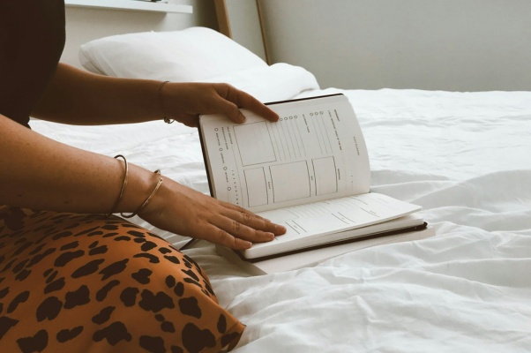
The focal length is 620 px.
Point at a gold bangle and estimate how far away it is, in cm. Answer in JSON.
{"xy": [123, 187], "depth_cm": 58.9}
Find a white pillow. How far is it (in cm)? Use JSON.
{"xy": [168, 56], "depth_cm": 139.7}
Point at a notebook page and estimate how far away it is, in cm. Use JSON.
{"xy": [331, 219], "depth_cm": 64.1}
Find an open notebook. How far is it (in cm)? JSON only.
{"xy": [298, 172], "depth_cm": 70.3}
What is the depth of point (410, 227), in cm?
63.6
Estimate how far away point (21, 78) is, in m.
0.668
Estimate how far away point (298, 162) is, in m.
0.706
